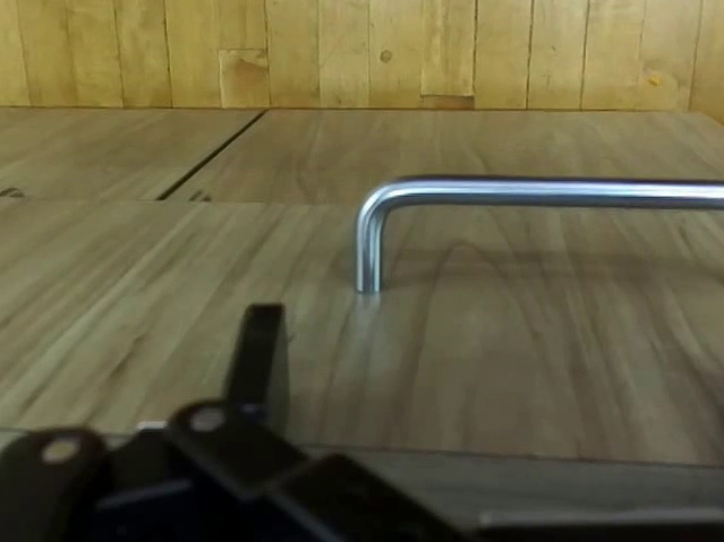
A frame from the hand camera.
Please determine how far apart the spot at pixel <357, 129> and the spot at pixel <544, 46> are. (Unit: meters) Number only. 0.254
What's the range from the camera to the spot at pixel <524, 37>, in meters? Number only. 0.877
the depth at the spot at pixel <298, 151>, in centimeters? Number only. 68.2
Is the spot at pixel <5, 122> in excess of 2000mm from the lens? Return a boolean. false
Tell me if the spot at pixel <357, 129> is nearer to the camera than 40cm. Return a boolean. false
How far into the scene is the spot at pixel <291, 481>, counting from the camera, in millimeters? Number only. 94
